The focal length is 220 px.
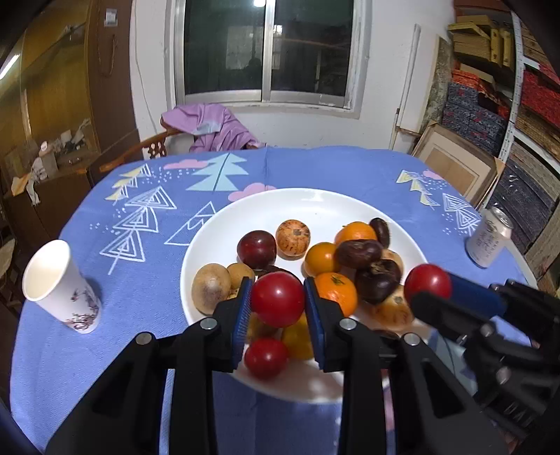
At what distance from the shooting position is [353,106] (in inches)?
46.28

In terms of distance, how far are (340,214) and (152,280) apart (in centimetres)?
25.1

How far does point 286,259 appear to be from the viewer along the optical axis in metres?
0.234

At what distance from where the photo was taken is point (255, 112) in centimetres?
111.0

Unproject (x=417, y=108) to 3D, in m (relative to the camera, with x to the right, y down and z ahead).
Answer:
(0.968, -0.836, 1.065)

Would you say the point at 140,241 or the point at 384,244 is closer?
the point at 384,244

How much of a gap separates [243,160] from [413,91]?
1363 millimetres

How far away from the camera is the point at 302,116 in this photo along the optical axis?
1.140 meters

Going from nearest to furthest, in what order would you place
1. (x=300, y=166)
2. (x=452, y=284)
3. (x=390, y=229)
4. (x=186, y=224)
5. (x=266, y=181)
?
(x=452, y=284) → (x=390, y=229) → (x=186, y=224) → (x=266, y=181) → (x=300, y=166)

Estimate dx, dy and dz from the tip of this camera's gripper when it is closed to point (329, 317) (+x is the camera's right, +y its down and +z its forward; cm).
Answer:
(2.2, 0.2, -4.7)

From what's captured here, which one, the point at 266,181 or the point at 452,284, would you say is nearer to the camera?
the point at 452,284

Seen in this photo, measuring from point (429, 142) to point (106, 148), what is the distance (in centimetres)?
188.0

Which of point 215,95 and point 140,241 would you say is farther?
point 215,95

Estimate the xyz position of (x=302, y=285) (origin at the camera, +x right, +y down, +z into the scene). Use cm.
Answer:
(1.5, 3.1, 11.7)

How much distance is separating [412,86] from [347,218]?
1.391 metres

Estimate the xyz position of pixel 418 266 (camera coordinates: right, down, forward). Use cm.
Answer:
(8.5, 2.2, 10.7)

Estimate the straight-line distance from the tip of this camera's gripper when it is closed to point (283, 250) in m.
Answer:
0.095

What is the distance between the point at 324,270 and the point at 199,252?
0.403 ft

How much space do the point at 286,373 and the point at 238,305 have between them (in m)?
0.088

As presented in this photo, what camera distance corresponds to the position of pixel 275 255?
0.215m

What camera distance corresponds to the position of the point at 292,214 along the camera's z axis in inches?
11.27

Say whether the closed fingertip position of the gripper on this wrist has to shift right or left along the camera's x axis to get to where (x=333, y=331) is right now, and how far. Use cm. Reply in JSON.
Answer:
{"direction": "right", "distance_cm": 2.2}

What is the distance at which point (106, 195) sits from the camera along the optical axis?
0.324 meters

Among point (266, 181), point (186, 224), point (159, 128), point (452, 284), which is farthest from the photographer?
point (159, 128)

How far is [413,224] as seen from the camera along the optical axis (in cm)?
30.3

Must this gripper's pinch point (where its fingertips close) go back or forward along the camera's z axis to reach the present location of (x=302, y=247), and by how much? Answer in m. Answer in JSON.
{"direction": "forward", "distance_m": 0.091}

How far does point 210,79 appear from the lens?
41.37 inches
